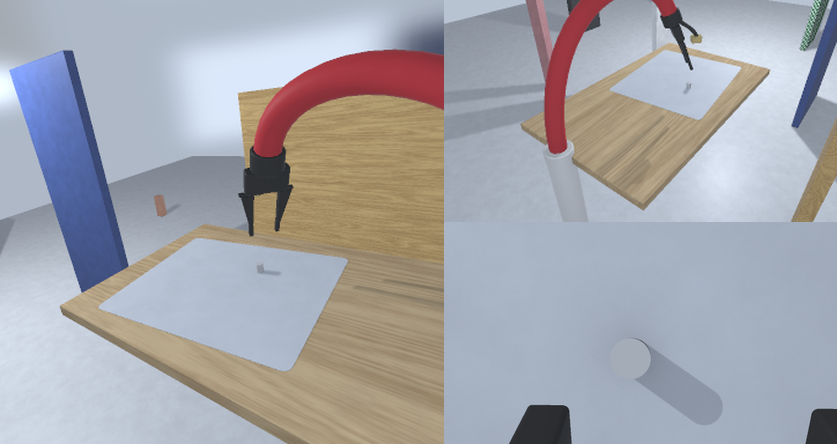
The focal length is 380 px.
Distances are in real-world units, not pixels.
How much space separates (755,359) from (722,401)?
2.7cm

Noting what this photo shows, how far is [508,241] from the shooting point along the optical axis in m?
0.194

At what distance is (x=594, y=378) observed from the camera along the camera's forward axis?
0.634ft

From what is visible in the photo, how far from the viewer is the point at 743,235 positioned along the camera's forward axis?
7.55 inches

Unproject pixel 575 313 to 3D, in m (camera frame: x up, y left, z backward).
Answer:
(0.010, 0.033, -0.193)

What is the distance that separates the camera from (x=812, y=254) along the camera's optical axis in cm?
19.1

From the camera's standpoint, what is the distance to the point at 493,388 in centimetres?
19.4

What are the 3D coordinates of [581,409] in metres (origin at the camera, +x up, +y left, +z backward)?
(-0.039, 0.030, -0.193)

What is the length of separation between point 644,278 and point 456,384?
11.0 centimetres

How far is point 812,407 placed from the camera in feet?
0.627

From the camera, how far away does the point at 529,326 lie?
0.194 meters

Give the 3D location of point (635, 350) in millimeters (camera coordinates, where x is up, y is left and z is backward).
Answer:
(-8, 2, -170)

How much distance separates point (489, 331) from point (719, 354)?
0.117 m

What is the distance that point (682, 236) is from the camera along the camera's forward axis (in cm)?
19.2

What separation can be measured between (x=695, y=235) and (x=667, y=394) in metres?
0.082

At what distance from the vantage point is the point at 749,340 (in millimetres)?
192
